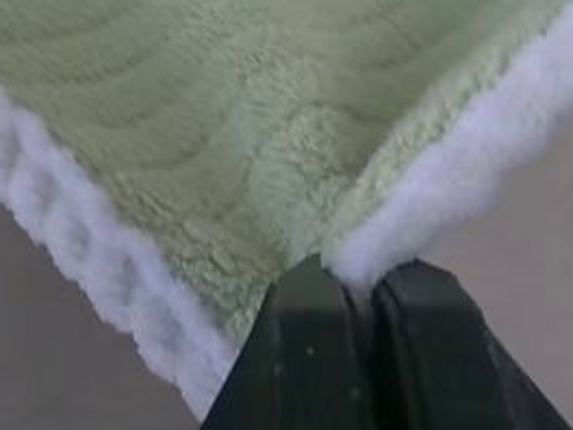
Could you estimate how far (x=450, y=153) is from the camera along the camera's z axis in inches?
3.36

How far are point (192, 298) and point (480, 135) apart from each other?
0.035 meters

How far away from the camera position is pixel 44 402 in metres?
0.156

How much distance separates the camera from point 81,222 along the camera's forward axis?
102mm

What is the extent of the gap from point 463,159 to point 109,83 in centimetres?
5.3

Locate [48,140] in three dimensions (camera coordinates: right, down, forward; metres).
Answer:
(-0.030, -0.010, 0.108)

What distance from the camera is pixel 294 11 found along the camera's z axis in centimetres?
12.5

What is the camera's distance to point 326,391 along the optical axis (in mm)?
68

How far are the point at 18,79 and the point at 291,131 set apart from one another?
0.039 meters

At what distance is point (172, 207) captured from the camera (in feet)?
0.334

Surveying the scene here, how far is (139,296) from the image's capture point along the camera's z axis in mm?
98

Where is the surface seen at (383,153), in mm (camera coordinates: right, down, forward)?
(10, -6, 87)

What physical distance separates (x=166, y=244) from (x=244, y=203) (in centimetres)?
1.1

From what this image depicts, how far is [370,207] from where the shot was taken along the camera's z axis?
85 mm

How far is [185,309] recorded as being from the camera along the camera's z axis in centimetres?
9.3

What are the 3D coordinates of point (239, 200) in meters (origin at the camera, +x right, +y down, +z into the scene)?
(-0.006, -0.002, 0.103)
